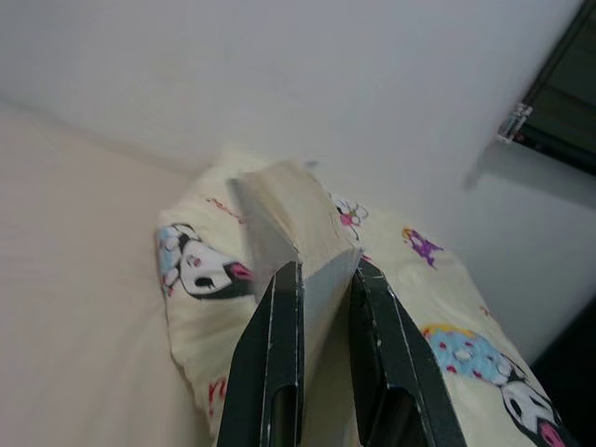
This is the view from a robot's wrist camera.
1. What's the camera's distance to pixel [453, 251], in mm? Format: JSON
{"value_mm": 988}
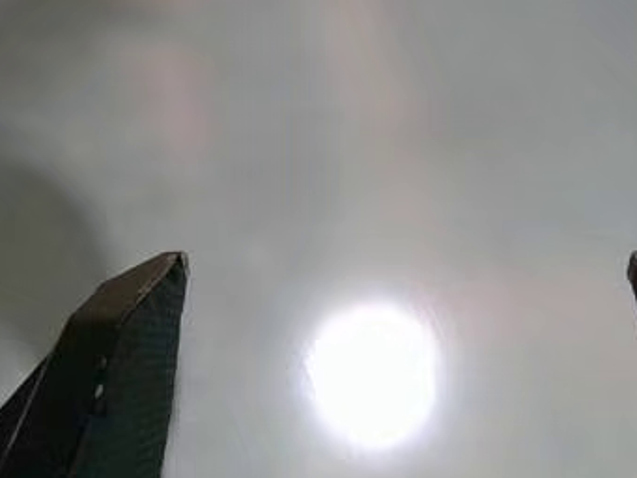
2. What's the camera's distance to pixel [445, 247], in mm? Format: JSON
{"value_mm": 611}
